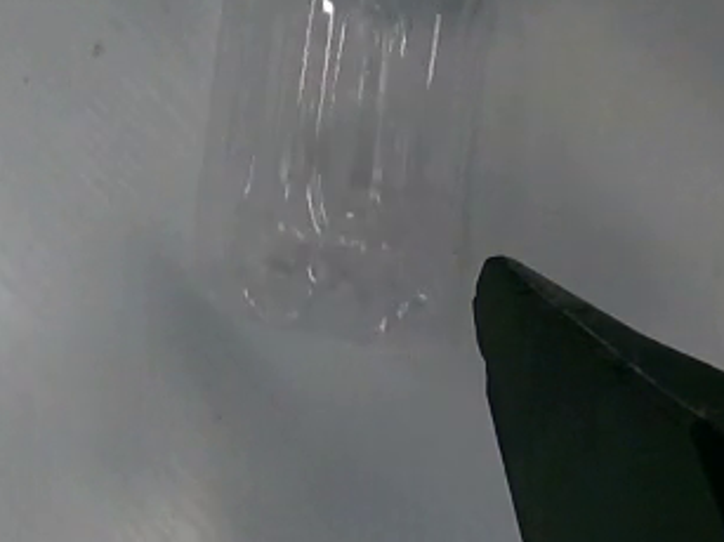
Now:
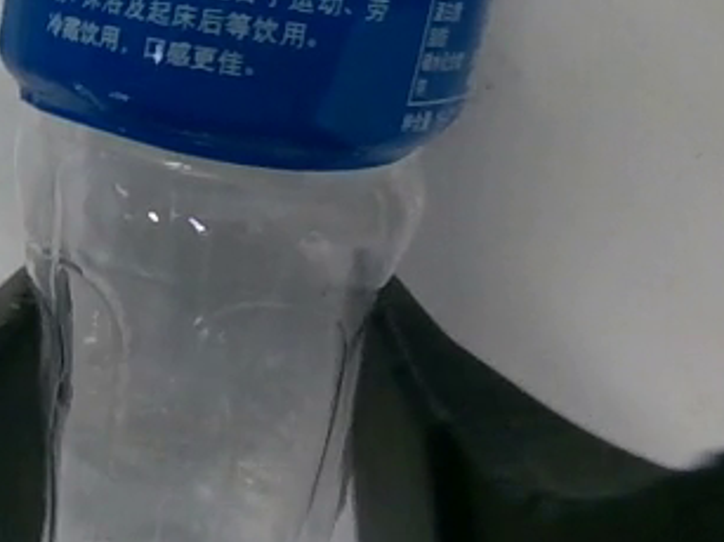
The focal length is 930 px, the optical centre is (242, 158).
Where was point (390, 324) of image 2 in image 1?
on the gripper
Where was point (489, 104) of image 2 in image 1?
out of view
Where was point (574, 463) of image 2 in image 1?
on the gripper
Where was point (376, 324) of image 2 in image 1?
on the gripper
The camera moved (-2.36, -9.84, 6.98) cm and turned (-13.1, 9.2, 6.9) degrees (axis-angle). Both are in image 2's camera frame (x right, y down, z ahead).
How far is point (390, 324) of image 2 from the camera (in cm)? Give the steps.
Same point in image 1: it moves with the camera, so can't triangulate
Depth ≈ 11.0 cm
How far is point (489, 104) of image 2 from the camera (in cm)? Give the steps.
Same point in image 1: out of view, so can't triangulate
Depth ≈ 16.6 cm
